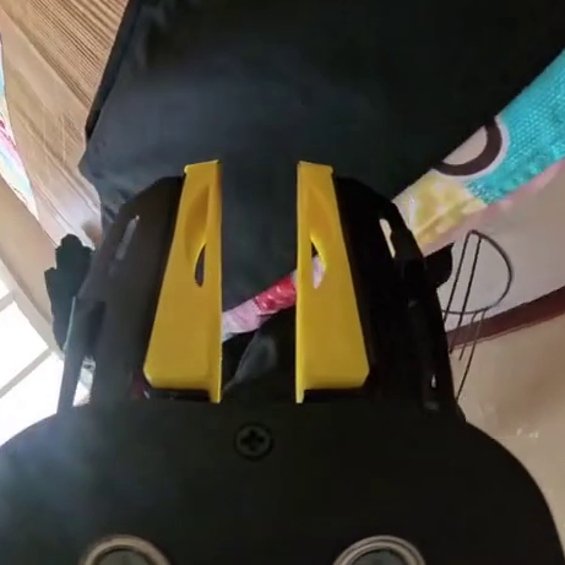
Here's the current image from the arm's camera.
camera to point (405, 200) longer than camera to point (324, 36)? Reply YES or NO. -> YES.
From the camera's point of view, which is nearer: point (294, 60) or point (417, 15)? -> Point (417, 15).
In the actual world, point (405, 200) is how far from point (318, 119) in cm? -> Roughly 10.1 centimeters.
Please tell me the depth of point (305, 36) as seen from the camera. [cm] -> Roughly 21.0 centimeters.
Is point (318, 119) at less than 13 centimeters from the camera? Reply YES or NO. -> NO.
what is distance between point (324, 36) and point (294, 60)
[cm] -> Roughly 3.3 centimeters.
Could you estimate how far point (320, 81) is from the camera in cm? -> Roughly 23.3 centimeters.
